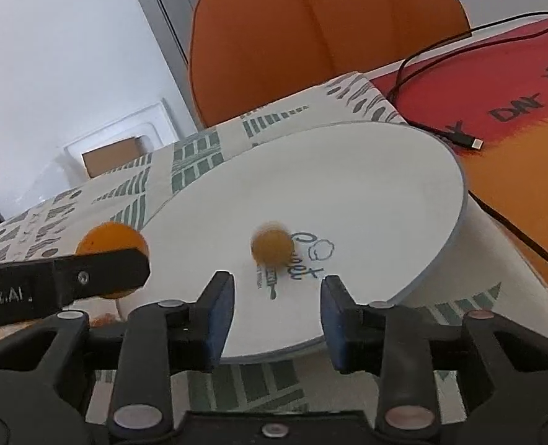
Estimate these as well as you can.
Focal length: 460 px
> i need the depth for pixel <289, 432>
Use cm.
About 5.8 cm from the camera.
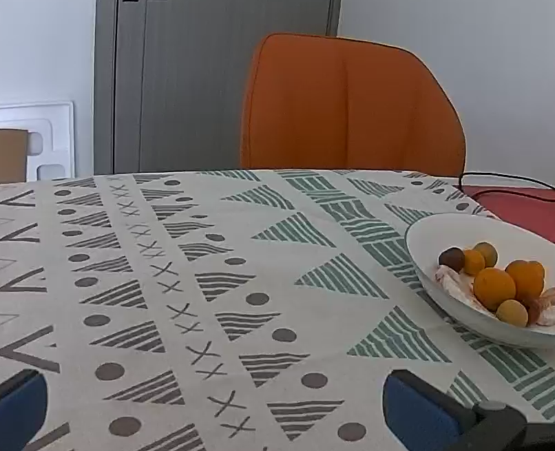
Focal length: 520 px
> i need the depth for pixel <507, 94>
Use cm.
About 115.4 cm from the camera.
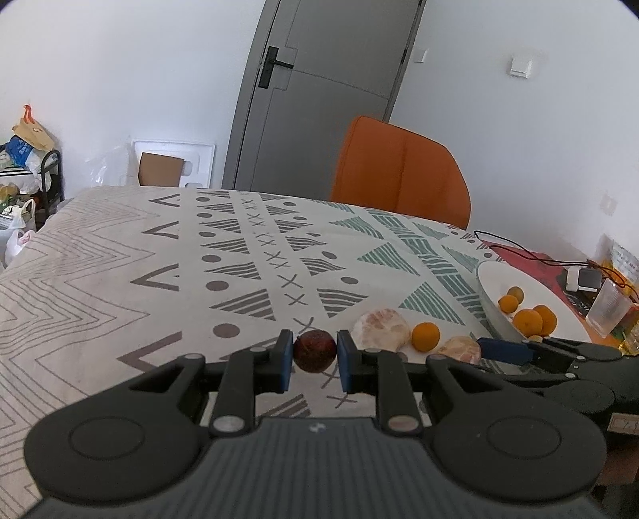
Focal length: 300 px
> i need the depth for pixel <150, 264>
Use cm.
About 23.3 cm from the camera.
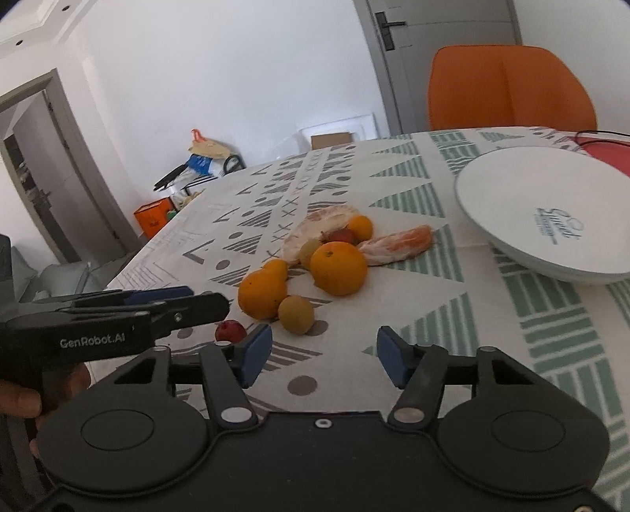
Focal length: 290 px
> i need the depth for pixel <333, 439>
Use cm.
About 5.0 cm from the camera.
